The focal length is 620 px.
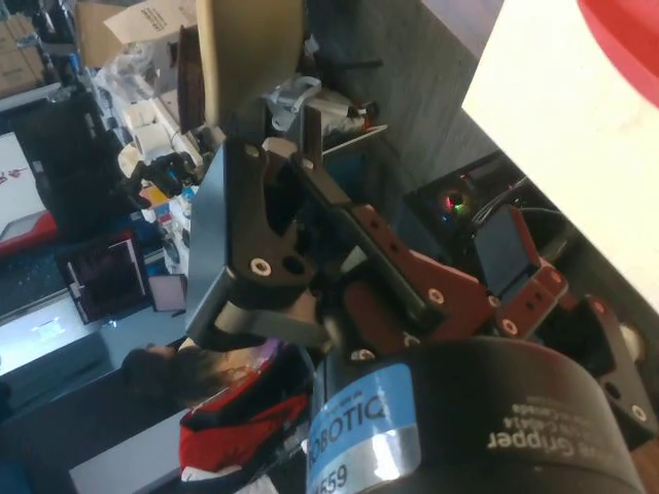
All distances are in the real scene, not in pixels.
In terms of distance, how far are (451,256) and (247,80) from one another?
0.871 meters

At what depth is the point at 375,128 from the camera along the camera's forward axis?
254.5 cm

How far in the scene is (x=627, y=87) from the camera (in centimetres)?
61.1

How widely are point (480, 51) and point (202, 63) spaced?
119.0cm

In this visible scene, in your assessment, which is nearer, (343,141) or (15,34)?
(343,141)

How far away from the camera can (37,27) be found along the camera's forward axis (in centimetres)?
277.3

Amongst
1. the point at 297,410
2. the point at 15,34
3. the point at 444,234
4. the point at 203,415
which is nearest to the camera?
the point at 444,234

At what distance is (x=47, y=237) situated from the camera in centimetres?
614.9

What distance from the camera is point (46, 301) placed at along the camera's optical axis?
6.187 m

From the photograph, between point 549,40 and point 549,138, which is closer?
point 549,40

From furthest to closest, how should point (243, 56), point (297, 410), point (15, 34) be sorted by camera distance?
point (15, 34) > point (297, 410) > point (243, 56)

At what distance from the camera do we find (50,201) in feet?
10.104

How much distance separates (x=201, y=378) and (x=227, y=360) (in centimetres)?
13.9

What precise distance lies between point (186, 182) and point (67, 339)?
4820 millimetres

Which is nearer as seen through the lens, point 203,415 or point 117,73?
point 117,73

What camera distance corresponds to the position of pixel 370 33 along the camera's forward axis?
2.323 metres

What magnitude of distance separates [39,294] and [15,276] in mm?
275

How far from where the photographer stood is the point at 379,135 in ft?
8.407

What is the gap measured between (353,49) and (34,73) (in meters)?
4.618

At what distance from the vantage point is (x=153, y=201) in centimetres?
234.1

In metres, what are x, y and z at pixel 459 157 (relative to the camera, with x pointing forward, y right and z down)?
(2.170, 0.445, -0.345)

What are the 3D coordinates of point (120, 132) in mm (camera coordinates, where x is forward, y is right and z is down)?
(3144, -1046, -626)

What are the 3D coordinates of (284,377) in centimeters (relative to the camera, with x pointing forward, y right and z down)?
(286.8, -21.1, 54.8)
